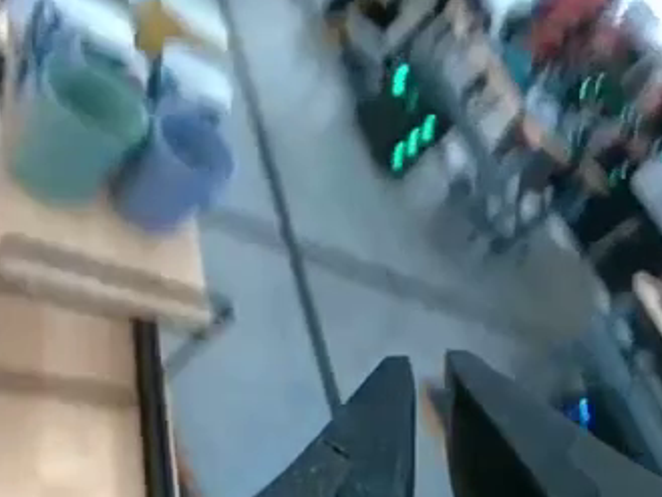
What is the direct line distance between the surface at column 596, row 407 and the surface at column 578, row 13?
A) 352 cm
B) 169 cm
C) 244 cm
C)
How much more distant from the viewpoint is the surface at column 618, row 248 than the surface at column 596, row 407?
A) 357 cm
B) 109 cm
C) 162 cm
D) 240 cm
D)
Figure out whether the surface at column 473, row 316 or the surface at column 508, row 248 is nearer the camera.
A) the surface at column 473, row 316
B) the surface at column 508, row 248
A)
Find the depth of the surface at column 598, row 17.
A) 187 cm
B) 387 cm
C) 90 cm
D) 800 cm
B)
